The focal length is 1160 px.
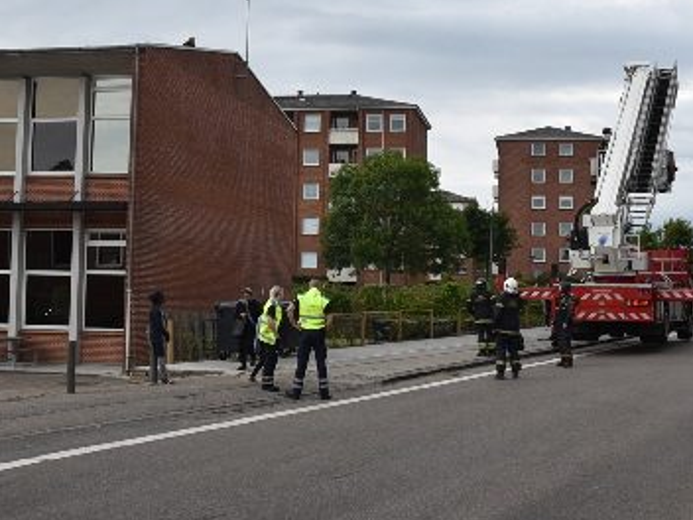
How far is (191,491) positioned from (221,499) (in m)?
0.42

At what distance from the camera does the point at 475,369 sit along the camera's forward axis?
22.5 meters

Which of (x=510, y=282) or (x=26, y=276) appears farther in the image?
(x=26, y=276)

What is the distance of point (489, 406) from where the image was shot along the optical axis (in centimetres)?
1504

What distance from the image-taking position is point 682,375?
19714mm

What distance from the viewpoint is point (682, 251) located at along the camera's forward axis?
1101 inches

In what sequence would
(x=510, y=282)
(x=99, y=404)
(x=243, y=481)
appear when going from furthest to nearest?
(x=510, y=282) → (x=99, y=404) → (x=243, y=481)

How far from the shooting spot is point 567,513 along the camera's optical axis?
315 inches

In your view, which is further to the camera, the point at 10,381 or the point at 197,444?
the point at 10,381

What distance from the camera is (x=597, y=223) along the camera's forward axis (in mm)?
27113

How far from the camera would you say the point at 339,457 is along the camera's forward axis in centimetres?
1055

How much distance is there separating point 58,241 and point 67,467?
17.0m

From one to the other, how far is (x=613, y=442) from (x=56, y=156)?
60.1 feet

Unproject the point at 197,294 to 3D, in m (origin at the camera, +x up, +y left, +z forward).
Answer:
(-0.80, 3.49, 27.67)

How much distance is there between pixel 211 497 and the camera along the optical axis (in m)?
8.58

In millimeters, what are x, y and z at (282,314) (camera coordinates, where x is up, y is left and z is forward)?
(-817, 968, 17864)

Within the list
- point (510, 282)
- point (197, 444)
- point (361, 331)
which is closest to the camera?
point (197, 444)

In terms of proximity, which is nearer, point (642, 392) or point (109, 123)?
point (642, 392)

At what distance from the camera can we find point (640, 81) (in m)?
27.0

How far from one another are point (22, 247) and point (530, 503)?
20439 millimetres

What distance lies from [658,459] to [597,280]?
16.5 meters

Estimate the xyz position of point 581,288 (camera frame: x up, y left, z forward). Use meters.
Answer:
(-0.65, -5.34, 26.24)

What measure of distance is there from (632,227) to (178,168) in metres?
10.8
